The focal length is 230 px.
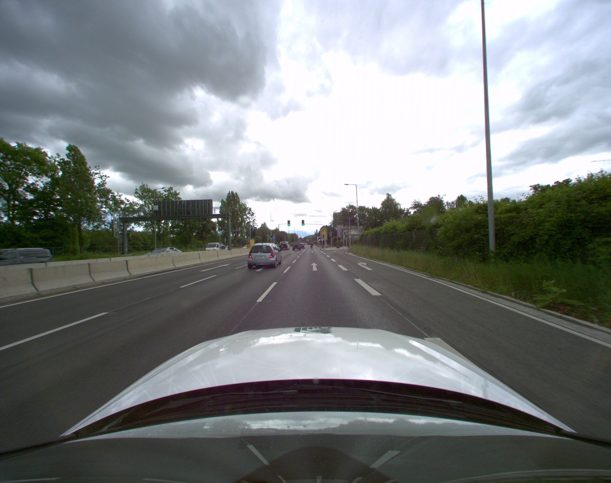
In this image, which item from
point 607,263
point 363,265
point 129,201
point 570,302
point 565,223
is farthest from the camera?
point 129,201

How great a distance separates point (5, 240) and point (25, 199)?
5.42 meters

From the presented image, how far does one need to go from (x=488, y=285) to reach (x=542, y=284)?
2147mm

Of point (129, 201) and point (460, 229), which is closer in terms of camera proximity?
point (460, 229)

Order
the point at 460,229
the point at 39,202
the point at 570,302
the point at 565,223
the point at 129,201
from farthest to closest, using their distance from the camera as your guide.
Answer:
the point at 129,201 > the point at 39,202 > the point at 460,229 > the point at 565,223 > the point at 570,302

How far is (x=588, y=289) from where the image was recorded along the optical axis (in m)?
5.19

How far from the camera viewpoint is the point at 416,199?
76.6 meters

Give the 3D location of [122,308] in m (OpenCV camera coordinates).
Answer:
(-4.49, 1.62, 5.48)

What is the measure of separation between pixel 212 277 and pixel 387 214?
70.4m

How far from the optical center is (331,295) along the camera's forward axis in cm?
657

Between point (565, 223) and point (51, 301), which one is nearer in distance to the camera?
point (51, 301)

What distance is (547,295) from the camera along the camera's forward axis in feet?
17.0

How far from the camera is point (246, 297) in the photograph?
645 cm

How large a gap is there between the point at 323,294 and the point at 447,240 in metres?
7.64

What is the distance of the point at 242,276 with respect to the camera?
36.1 ft

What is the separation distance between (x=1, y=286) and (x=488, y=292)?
1399cm

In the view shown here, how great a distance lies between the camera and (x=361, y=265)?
1469cm

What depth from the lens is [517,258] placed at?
8.51 m

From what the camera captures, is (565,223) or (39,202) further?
(39,202)

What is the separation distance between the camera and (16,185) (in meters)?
25.3

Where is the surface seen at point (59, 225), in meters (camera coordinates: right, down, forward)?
(-33.05, -1.87, 30.13)

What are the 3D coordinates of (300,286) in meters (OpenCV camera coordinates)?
(-0.32, 1.62, 8.14)

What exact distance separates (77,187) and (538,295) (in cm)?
4041
